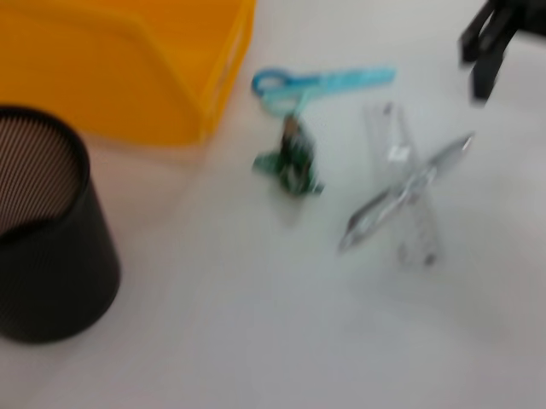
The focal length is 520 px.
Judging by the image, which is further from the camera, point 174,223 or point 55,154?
point 174,223

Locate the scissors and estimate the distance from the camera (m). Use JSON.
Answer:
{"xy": [321, 84], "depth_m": 0.413}

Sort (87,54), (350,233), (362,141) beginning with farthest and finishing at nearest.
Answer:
(362,141) > (350,233) > (87,54)

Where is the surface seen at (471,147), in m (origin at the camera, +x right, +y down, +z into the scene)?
(0.154, -0.045, 0.397)

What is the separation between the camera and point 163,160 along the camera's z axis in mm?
361

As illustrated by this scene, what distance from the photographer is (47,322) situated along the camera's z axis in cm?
26.0

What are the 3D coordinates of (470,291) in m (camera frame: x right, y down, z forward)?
(0.126, 0.053, 0.325)

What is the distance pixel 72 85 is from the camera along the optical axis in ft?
1.05

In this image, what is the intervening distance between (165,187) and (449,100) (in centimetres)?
24.1

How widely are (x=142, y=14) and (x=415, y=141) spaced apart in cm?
23.5

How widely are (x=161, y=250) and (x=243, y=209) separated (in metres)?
0.06

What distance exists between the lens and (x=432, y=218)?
35.4 cm

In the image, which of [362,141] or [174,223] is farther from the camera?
[362,141]

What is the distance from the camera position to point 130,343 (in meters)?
0.28

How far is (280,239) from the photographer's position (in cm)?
33.3

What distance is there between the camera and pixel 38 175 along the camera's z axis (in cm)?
26.7

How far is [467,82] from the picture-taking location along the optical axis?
44.1 cm

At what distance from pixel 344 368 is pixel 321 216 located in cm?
10.2
